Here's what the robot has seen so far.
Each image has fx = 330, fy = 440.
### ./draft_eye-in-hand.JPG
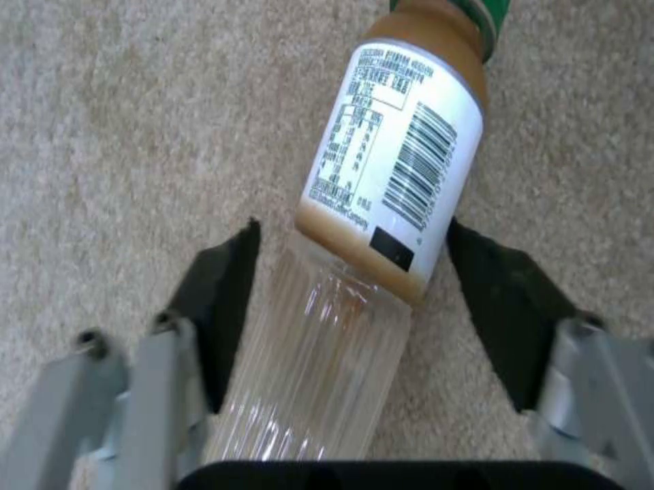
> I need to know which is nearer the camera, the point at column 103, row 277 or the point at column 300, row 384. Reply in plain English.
Should be the point at column 300, row 384.
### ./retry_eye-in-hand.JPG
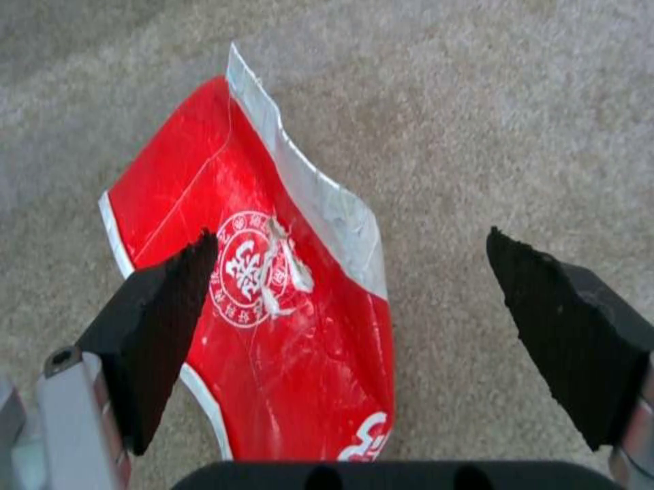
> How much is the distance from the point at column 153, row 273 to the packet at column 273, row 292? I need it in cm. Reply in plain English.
Looks like 4.9 centimetres.
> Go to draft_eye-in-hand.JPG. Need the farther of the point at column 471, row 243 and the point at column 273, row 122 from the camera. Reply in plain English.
I'd go with the point at column 273, row 122.
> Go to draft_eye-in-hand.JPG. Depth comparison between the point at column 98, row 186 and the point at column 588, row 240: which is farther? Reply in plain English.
The point at column 98, row 186.
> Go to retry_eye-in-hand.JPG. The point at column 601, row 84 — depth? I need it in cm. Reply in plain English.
Close to 19.0 centimetres.
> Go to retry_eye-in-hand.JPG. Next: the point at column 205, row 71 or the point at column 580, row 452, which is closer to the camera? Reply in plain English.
That's the point at column 580, row 452.
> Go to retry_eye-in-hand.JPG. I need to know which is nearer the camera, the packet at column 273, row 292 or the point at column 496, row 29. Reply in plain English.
It's the packet at column 273, row 292.
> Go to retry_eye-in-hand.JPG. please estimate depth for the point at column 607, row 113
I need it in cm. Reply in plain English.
Maybe 18.4 centimetres.
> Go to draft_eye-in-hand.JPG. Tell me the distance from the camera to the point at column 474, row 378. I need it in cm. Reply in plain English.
I'd say 14.0 centimetres.
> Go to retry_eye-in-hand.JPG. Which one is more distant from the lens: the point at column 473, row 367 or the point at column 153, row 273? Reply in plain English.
The point at column 473, row 367, by depth.
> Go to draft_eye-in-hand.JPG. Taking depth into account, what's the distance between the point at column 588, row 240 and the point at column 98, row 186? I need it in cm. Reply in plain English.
roughly 25.2 centimetres
